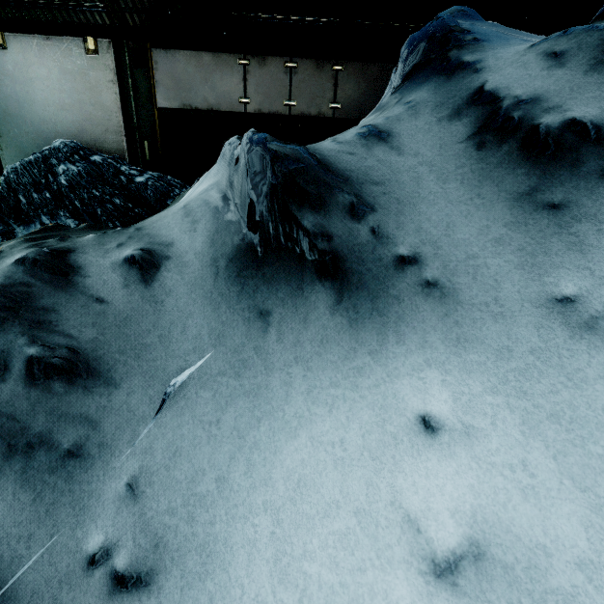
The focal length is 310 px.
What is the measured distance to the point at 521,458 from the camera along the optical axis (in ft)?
2.49

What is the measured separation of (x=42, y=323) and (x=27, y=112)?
3.88 m

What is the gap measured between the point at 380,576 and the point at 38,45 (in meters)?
5.40

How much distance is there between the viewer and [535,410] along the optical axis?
2.64 feet

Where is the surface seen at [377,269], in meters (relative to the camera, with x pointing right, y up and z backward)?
(0.30, 0.13, -1.22)

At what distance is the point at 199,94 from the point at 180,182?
1236 mm

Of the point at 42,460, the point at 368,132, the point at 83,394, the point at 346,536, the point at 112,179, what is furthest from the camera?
the point at 112,179

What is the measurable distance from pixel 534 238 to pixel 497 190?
269mm

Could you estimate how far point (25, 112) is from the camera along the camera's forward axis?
3.67m

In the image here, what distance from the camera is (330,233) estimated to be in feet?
4.27

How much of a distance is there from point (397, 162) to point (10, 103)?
473 centimetres

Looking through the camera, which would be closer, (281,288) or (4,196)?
(281,288)

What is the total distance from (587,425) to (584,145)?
962mm

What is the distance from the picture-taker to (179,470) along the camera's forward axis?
107 cm

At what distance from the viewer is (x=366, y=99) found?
364 cm

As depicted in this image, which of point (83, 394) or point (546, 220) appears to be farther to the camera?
point (83, 394)

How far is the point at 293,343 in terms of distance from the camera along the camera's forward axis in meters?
1.23

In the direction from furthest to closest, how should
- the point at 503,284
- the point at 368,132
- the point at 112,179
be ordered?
1. the point at 112,179
2. the point at 368,132
3. the point at 503,284

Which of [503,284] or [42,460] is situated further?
[42,460]

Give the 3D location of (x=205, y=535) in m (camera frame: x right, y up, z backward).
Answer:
(-0.29, -0.71, -0.93)

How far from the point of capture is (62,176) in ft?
9.49

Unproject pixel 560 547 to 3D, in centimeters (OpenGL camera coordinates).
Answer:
(55, -52, -65)

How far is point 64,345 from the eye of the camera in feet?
4.35
